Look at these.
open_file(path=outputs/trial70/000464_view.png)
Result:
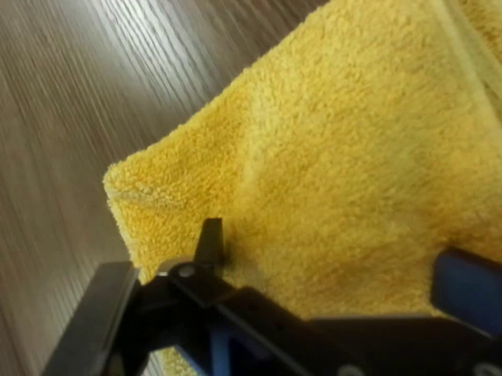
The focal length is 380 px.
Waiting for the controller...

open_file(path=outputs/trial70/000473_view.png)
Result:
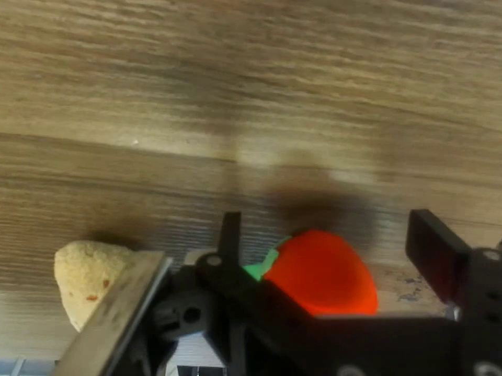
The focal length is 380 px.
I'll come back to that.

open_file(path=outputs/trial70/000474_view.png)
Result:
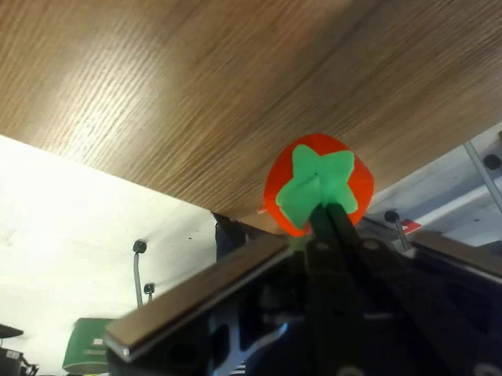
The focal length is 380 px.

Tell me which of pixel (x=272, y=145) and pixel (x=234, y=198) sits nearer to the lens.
Pixel (x=272, y=145) is closest.
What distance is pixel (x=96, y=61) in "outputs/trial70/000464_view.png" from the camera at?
Approximately 8.7 in.
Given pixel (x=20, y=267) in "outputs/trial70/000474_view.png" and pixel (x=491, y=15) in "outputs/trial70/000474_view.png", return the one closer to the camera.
The closer one is pixel (x=491, y=15) in "outputs/trial70/000474_view.png".
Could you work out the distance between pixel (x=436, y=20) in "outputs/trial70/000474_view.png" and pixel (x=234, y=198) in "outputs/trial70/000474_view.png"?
Approximately 7.4 in.
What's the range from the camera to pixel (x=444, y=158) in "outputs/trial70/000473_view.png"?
Around 6.4 in.
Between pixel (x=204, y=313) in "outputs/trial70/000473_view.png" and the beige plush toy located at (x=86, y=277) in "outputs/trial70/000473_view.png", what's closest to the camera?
Pixel (x=204, y=313) in "outputs/trial70/000473_view.png" is nearer the lens.
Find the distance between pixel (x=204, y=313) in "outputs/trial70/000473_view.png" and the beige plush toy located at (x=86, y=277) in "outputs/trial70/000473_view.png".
Roughly 2.9 in.
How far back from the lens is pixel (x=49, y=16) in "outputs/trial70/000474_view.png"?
Estimated at 7.4 in.
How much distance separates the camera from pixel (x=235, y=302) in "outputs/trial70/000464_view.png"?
It's about 3.7 in away.
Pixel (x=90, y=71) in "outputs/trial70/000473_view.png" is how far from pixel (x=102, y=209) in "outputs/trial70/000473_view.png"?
About 2.5 in.
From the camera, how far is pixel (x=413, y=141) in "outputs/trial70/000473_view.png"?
It's 6.2 in away.
